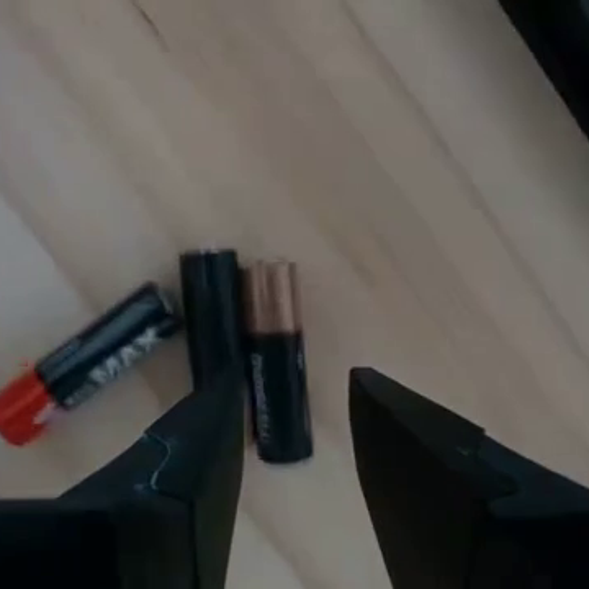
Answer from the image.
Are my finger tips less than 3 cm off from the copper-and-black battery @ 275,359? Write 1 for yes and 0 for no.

1

